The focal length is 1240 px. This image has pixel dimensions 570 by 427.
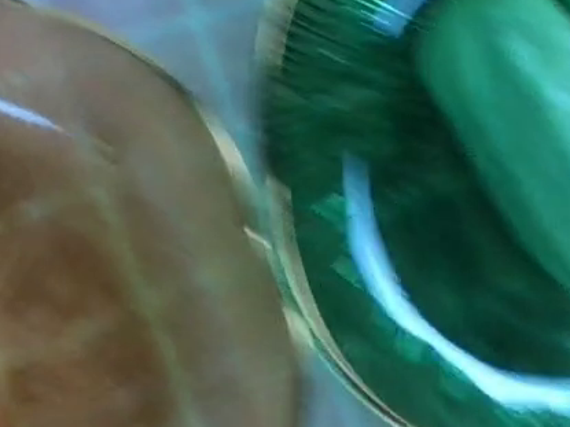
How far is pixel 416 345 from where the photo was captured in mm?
375

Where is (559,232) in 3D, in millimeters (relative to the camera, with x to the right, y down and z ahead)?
(82, 6, 383)

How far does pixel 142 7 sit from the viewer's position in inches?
15.20

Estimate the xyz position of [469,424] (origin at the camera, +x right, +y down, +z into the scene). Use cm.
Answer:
(5.5, 6.3, 37.0)

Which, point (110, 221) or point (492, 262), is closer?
point (110, 221)

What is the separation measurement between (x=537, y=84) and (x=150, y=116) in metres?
0.113

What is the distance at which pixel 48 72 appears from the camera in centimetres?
34.6

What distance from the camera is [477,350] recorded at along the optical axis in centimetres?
39.2

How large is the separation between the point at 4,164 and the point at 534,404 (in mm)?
177

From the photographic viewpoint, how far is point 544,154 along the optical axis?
0.376 metres

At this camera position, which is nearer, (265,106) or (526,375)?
(265,106)

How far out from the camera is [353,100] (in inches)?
14.96

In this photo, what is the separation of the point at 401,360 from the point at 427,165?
68 millimetres

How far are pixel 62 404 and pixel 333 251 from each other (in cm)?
9.1

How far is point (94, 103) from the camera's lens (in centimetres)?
35.1

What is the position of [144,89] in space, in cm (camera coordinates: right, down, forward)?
(-3.9, -3.4, 34.8)

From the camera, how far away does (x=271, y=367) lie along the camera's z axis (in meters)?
0.374

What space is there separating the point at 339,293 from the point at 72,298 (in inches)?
3.08

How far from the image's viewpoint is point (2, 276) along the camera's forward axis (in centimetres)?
35.4
